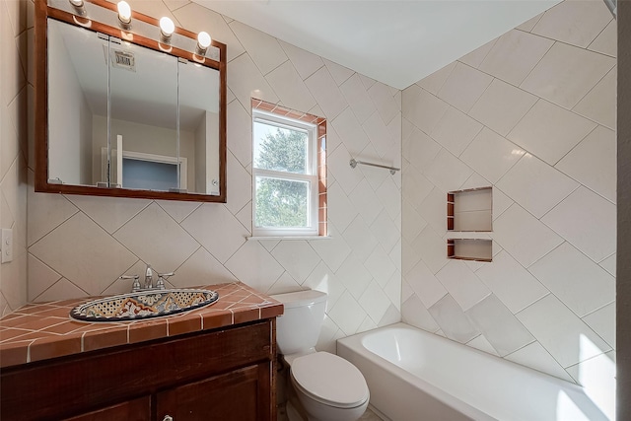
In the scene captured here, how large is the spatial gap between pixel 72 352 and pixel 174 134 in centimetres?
107

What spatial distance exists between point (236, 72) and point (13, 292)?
1.49 meters

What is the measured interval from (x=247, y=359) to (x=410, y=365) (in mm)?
1586

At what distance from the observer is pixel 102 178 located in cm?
132

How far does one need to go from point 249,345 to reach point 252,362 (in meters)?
0.07

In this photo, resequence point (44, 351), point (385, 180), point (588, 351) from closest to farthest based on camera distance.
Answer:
point (44, 351)
point (588, 351)
point (385, 180)

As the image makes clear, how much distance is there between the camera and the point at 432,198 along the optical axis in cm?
229

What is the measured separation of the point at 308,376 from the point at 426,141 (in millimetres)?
1904

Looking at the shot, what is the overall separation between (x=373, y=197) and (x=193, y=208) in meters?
1.38

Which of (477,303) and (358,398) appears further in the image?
(477,303)

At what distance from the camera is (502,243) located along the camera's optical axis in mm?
1849

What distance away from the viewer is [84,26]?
51.1 inches

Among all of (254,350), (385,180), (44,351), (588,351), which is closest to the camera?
(44,351)

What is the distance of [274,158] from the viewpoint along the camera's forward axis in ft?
6.74

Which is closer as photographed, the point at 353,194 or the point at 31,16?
the point at 31,16

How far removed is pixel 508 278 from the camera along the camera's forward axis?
5.98 ft

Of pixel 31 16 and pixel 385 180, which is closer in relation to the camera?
pixel 31 16

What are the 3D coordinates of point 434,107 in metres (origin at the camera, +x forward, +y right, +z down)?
(2.29, 0.95, -0.82)

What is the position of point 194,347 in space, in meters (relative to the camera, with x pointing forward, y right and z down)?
(1.02, -0.43, 0.49)

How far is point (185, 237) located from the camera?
5.14ft

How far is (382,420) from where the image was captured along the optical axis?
1775mm

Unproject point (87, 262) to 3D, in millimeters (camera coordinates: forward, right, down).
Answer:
(1340, -1061, 243)

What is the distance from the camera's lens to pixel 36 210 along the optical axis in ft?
4.09
